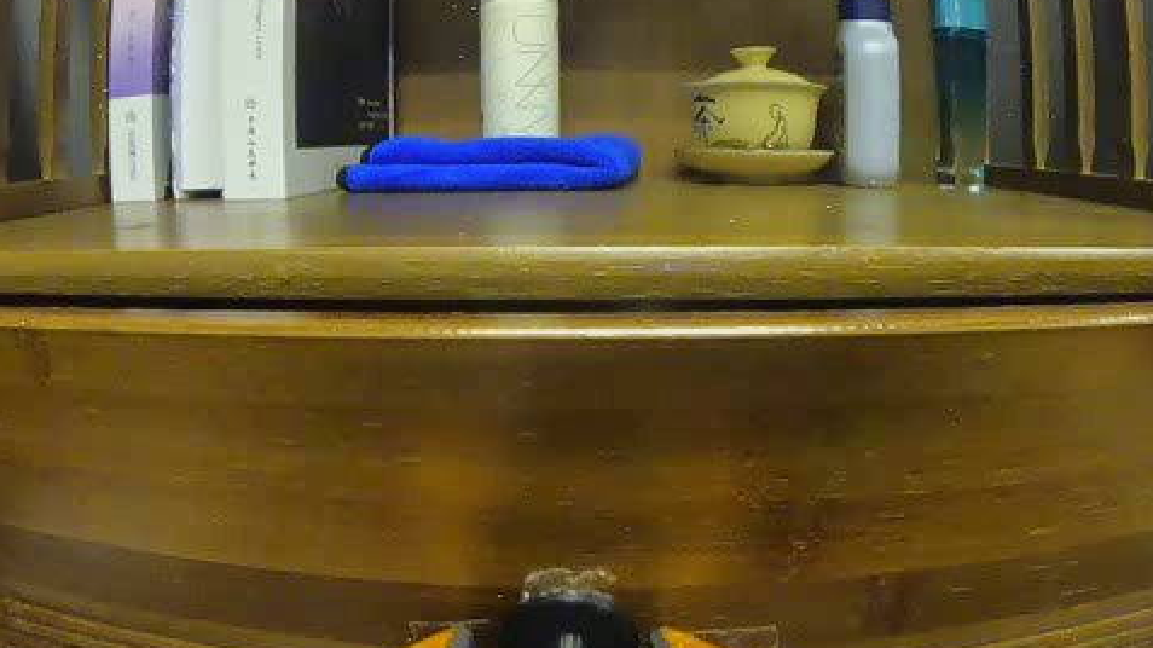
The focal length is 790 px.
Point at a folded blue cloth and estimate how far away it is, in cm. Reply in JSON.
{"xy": [494, 163], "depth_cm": 37.6}
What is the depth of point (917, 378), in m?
0.13
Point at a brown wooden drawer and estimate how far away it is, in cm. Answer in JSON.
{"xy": [586, 467], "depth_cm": 14.0}
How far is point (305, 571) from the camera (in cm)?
15.1
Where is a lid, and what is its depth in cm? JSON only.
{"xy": [755, 71], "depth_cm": 40.5}
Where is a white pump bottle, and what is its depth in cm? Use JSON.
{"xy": [518, 20], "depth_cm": 40.0}
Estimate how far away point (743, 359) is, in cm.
13.4
